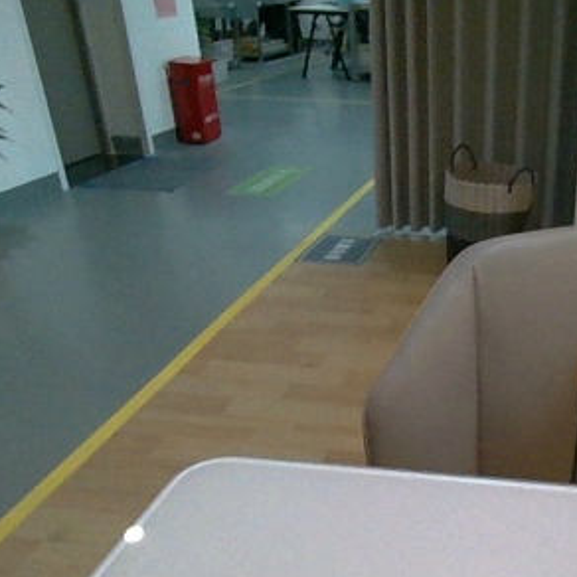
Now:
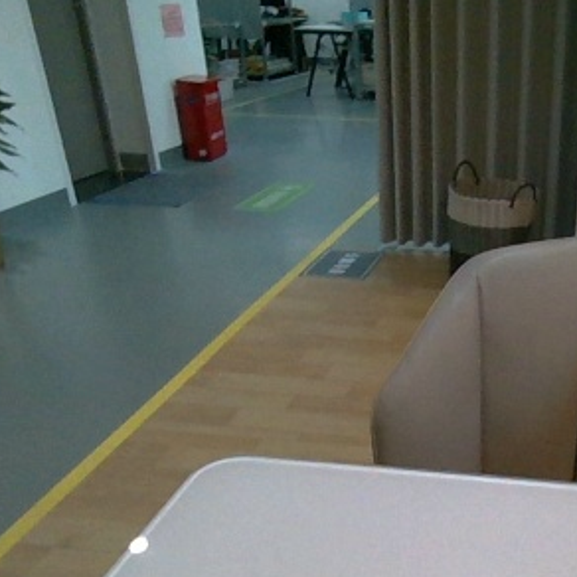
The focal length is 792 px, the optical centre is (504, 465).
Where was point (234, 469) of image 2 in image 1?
[220, 470]
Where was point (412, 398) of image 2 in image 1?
[405, 395]
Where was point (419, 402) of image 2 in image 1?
[413, 399]
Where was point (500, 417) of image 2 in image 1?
[498, 414]
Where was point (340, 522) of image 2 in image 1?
[331, 527]
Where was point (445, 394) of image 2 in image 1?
[440, 390]
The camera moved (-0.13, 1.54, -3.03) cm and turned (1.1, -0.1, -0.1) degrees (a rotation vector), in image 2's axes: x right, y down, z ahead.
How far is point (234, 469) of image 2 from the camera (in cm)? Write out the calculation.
In image 1: (220, 470)
Lens distortion: small
Corrected for the turn = (220, 470) rotated by (-1.1, 0.1, 0.1) degrees = (221, 485)
Parallax in y = 485 - 469 = 16 px
Pixels from centre = 485 - 465 = 20 px
Depth = (focal length * move down - pixels from centre * move ahead) / parallax = (792 * 1.54 - 20 * (-3.03)) / 16 = (1219.68 - (-60.6)) / 16 = 1280.28 / 16 = 80.0 cm
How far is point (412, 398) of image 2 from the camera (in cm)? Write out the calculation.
In image 1: (405, 395)
Lens distortion: small
Corrected for the turn = (405, 395) rotated by (-1.1, 0.1, 0.1) degrees = (407, 410)
Parallax in y = 410 - 398 = 12 px
Pixels from centre = 410 - 465 = -55 px
Depth = (focal length * move down - pixels from centre * move ahead) / parallax = (792 * 1.54 - (-55) * (-3.03)) / 12 = (1219.68 - 166.65) / 12 = 1053.03 / 12 = 87.8 cm
